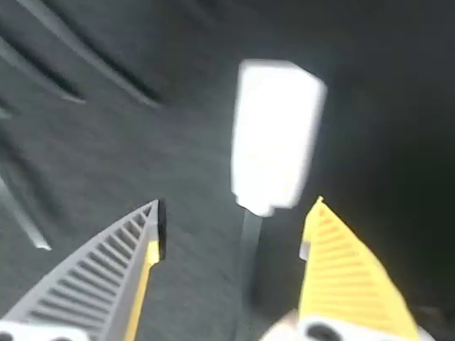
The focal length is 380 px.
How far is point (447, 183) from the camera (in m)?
0.16
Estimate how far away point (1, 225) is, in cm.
18.9
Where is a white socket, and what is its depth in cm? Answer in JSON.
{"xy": [274, 133], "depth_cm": 16.2}
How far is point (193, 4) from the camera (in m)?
0.15
